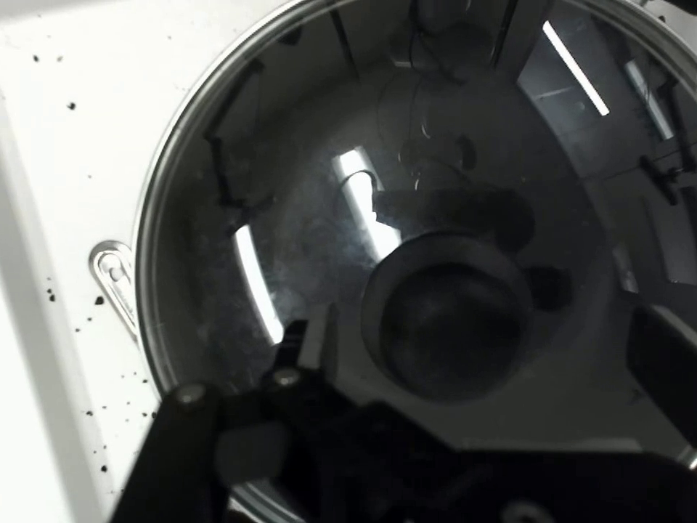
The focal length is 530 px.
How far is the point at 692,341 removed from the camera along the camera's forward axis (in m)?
0.128

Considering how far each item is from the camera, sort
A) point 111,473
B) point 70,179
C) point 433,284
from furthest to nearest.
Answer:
point 111,473 > point 70,179 > point 433,284

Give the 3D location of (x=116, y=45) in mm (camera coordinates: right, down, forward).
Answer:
(-132, -123, 313)

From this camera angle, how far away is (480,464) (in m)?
0.084

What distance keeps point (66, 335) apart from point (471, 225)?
0.877 ft

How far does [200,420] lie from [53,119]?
0.292 meters

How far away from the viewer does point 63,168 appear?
333 millimetres

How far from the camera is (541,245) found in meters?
0.295

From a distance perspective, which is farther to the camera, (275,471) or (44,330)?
(44,330)

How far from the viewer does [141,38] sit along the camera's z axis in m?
0.310

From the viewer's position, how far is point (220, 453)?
0.334 feet

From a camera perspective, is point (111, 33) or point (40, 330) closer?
point (111, 33)

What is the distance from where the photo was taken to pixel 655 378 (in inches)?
5.53

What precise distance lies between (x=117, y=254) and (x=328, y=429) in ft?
0.928

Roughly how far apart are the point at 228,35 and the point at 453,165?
0.146 meters

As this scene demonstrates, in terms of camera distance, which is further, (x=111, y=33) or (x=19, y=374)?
(x=19, y=374)

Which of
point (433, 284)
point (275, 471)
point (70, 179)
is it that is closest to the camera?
point (275, 471)

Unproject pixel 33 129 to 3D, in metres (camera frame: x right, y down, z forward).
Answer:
(-0.187, -0.078, 0.330)

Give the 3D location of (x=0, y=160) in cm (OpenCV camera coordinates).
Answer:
(-20.9, -6.1, 33.5)

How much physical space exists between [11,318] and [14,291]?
0.017 metres

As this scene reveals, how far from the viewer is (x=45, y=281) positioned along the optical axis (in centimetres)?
35.0

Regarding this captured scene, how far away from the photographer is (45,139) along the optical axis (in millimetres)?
331

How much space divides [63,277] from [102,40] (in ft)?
0.479
